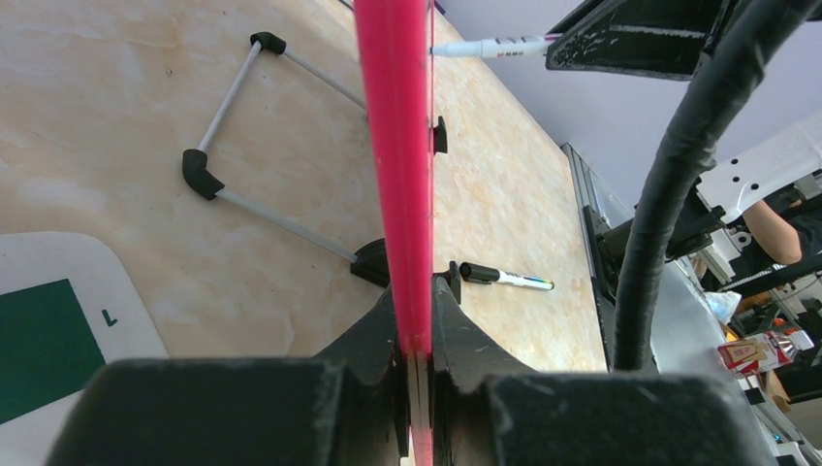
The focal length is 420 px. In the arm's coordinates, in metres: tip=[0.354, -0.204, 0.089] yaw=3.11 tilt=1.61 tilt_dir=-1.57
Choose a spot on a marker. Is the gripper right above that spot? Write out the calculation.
Marker: at (478, 274)
Going straight down, the gripper lands at: (313, 362)
Gap right in the picture ≈ 0.123 m
Gap up in the picture ≈ 0.113 m
Picture right, in the arm's axes = (cos(yaw), sin(yaw)) = (cos(3.11), sin(3.11)) = (-1.000, 0.032)
Picture up, in the arm's axes = (-sin(yaw), cos(yaw)) = (-0.032, -1.000)
Move = gap right · picture right + gap up · picture up = 0.123 · (-1.000, 0.032) + 0.113 · (-0.032, -1.000) = (-0.127, -0.109) m
New position = tip + move = (0.354, -0.204) + (-0.127, -0.109) = (0.227, -0.313) m
Length of the move = √((-0.127)² + (-0.109)²) = 0.167 m
Lined up (within 0.02 m)? 0.167 ≥ 0.02, so no
